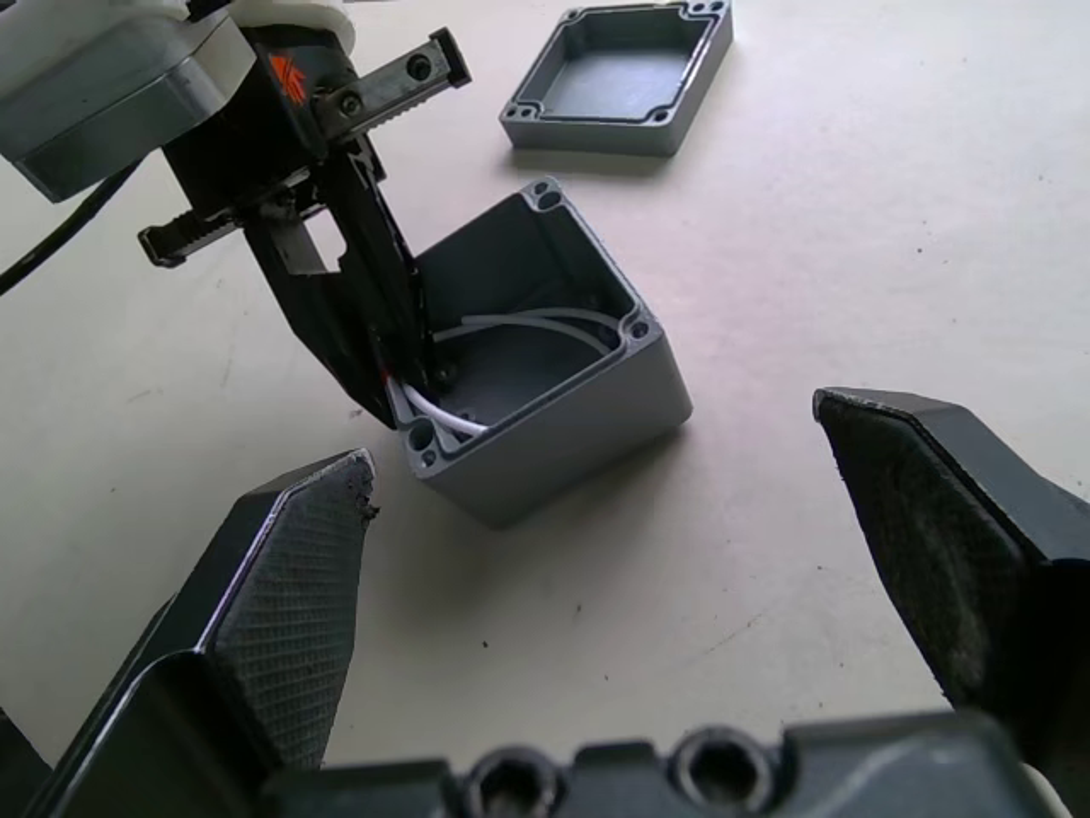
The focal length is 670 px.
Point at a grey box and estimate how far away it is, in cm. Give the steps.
Location: (622, 75)
Opposite edges: (525, 78), (712, 78)
Span in pixels = 712 − 525 = 187 px
True span ≈ 7.9 cm
Depth = focal length × true span / span in pixels = 670 × 7.9 / 187 = 28.3 cm
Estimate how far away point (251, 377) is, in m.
0.277
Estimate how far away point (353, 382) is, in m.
0.197
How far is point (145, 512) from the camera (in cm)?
26.0
